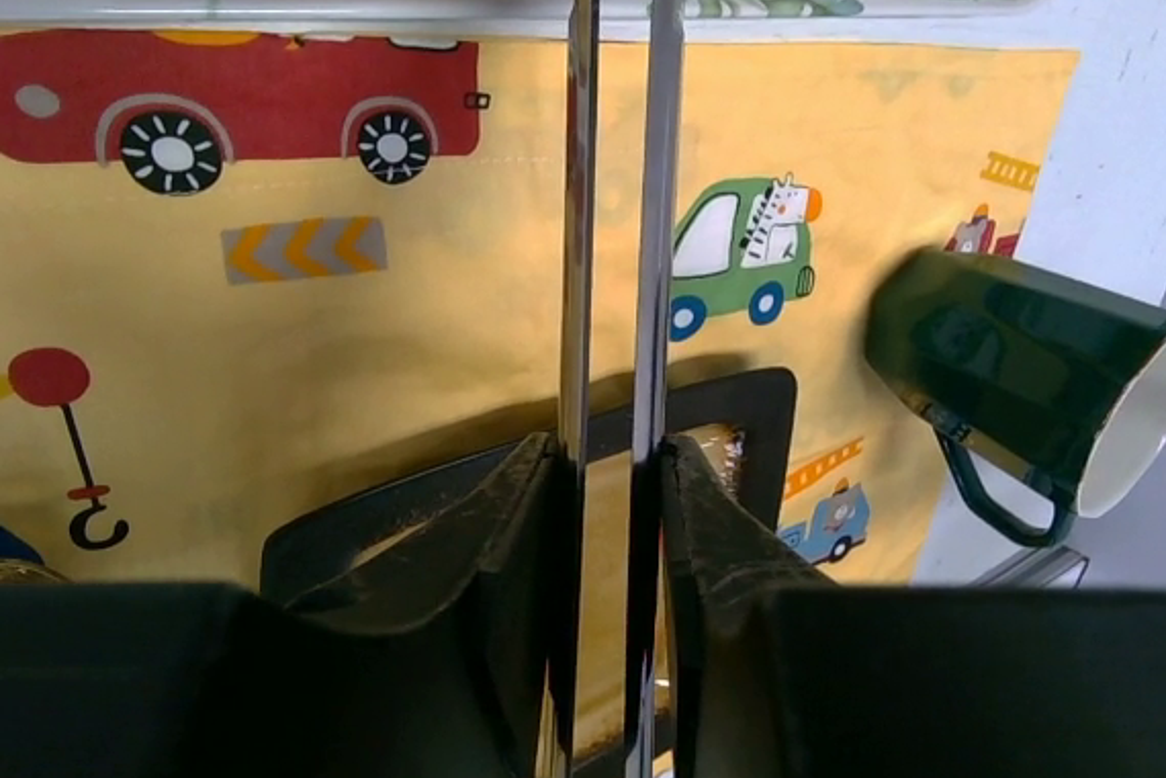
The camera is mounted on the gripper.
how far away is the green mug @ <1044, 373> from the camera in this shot Roughly 29.2 cm
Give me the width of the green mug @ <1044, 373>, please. Roughly 12.5 cm
